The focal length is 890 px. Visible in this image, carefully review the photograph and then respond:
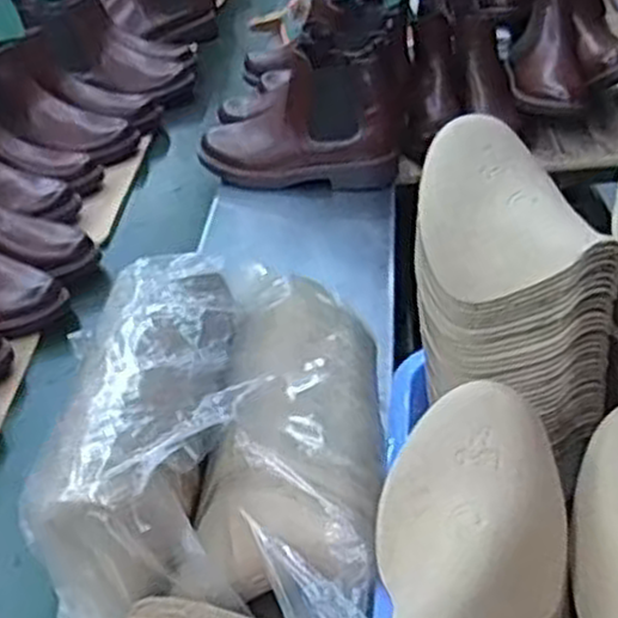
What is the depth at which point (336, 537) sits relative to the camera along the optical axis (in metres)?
0.556

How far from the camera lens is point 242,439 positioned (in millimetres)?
585

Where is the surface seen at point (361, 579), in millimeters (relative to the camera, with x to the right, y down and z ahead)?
(33, 167, 541)

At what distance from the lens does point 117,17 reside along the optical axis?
1.632 metres

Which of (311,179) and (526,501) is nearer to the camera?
(526,501)

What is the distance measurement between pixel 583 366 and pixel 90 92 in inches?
39.43

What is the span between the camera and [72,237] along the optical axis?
42.14 inches

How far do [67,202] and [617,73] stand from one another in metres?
0.755

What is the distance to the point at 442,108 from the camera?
1282mm

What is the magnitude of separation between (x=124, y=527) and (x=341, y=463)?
145 mm

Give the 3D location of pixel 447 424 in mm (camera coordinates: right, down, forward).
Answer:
(79, 66, 495)

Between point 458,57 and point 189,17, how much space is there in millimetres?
567

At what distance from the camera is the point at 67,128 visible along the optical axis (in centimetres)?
128.8

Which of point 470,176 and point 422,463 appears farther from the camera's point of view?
point 470,176

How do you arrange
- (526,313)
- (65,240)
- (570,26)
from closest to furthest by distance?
(526,313) < (65,240) < (570,26)

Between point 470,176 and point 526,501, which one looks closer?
point 526,501

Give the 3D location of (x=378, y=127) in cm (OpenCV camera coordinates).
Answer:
(8.5, -22.2, 109.0)

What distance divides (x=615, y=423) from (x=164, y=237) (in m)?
0.730

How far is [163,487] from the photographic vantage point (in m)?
0.558

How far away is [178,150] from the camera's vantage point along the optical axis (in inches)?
53.07

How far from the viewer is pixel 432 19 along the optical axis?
1290 mm

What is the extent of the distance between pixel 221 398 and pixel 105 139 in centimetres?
76.6

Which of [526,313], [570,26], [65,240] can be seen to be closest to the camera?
[526,313]
